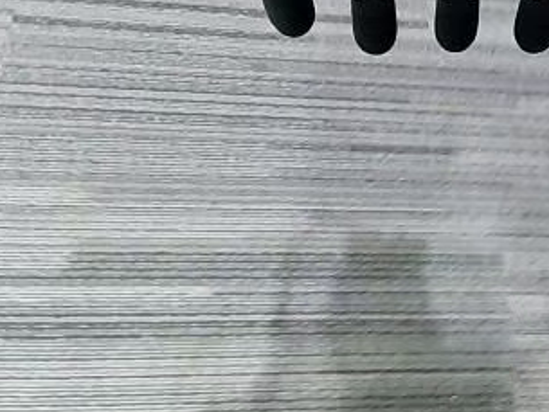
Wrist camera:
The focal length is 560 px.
What's the distance to the surface at <69, 62> from the camera position? Measure in centimetres. No need to be exact. Don't use digits. Answer: Sixty-eight centimetres.
From where this photo was taken, how far away is the surface at <243, 306>? Measure in centimetres. No need to be exact. Don't use digits. Answer: Sixty centimetres.
Estimate the real-world distance between the surface at <69, 62> and the surface at <348, 256>. Measure in centimetres. No need to be exact. Don't use digits. Answer: Thirty-eight centimetres.
Who's closer to the camera, the surface at <272, 6> or the surface at <60, 81>? Answer: The surface at <272, 6>.
